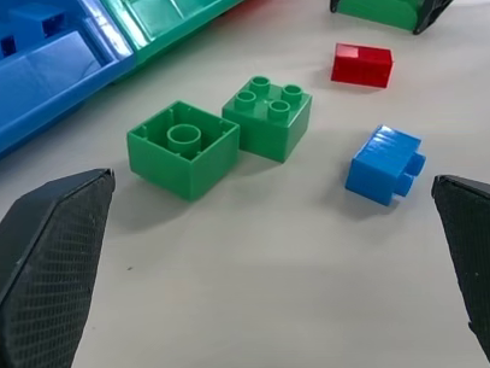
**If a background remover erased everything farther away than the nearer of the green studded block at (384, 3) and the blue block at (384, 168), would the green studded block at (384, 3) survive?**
no

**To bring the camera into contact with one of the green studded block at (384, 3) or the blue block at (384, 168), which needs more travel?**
the green studded block

